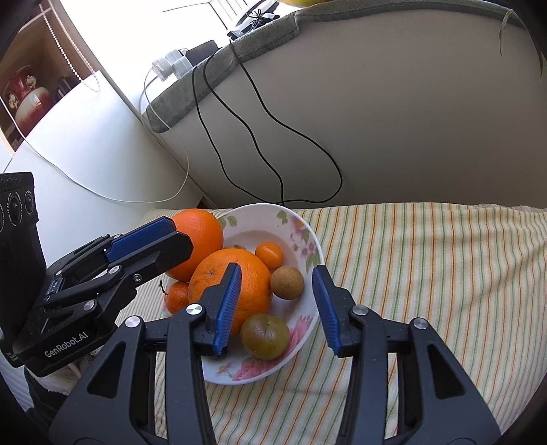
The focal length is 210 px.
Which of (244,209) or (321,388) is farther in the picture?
(244,209)

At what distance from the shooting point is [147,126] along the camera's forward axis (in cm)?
44.5

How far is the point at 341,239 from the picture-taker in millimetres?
188

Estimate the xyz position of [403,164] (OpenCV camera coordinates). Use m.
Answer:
(0.214, -0.085, 0.295)

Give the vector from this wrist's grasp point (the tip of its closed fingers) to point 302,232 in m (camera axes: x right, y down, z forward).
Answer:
(0.022, -0.023, 0.047)

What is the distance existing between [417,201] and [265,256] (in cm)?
33.8

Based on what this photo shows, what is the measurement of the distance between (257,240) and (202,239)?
58mm

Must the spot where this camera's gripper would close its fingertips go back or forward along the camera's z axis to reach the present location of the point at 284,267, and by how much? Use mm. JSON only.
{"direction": "forward", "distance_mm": 21}

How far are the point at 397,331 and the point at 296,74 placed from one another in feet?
0.98

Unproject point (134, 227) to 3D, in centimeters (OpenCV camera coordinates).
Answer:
(-35.3, 3.0, 44.5)

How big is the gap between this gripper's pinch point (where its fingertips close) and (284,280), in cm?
1.9

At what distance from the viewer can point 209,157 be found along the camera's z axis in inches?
17.37

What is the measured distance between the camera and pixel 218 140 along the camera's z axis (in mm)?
384

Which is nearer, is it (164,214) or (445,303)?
(445,303)

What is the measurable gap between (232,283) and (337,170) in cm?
32.3

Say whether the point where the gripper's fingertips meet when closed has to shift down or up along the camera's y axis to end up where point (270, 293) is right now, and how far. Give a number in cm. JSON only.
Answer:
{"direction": "down", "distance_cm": 2.3}

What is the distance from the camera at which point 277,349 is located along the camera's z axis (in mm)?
112

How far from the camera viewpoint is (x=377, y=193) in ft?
1.24

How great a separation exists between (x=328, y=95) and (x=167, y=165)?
1.508 ft

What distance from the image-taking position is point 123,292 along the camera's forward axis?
0.08 metres

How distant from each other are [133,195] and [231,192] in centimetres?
26.1

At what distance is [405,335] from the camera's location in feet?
0.20

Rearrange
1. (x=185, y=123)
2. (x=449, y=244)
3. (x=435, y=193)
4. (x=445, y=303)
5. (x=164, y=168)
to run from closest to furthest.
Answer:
(x=445, y=303) → (x=449, y=244) → (x=435, y=193) → (x=185, y=123) → (x=164, y=168)

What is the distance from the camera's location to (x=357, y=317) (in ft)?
0.24

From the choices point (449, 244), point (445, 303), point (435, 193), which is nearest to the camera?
point (445, 303)

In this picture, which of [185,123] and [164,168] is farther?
[164,168]

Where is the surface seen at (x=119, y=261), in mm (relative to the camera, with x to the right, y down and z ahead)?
(-86, 25, 92)
